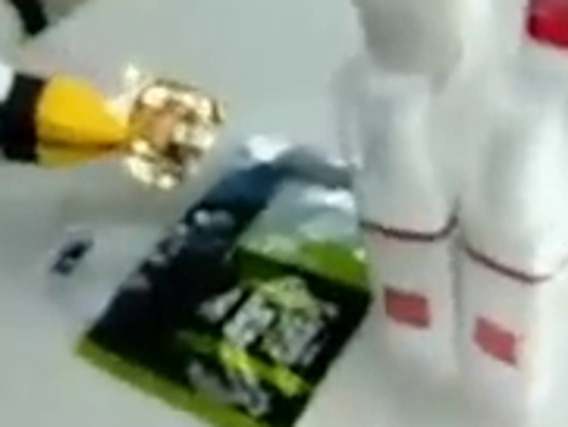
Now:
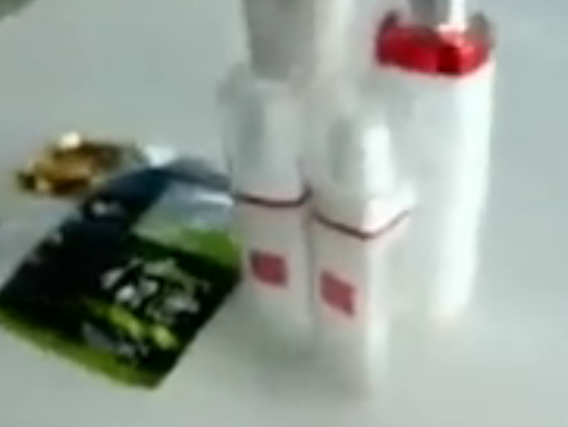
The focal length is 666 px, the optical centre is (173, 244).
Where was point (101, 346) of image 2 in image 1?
[214, 393]
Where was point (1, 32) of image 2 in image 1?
[91, 11]
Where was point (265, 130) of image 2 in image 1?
[397, 139]
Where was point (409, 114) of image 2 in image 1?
out of view
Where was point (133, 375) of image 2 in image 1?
out of view
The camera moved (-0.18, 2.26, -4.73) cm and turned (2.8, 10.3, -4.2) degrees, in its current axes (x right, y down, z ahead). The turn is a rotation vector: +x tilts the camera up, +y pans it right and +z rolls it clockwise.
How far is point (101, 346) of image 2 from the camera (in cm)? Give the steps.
In image 1: (214, 393)
Lens distortion: small
With the camera's turn undone = (214, 393) rotated by (-2.8, -10.3, 4.2) degrees = (81, 427)
Shift in y = 427 - 346 = 81 px
Pixels from centre = 427 - 244 = 183 px
Depth = (focal length × move down - pixels from centre × move ahead) / shift = (666 × 2.26 - 183 × (-4.73)) / 81 = (1505.16 - (-865.59)) / 81 = 2370.75 / 81 = 29.3 cm
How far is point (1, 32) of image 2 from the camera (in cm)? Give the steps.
In image 1: (91, 11)
Lens distortion: too large to triangulate
Depth by eye ≈ 69.0 cm
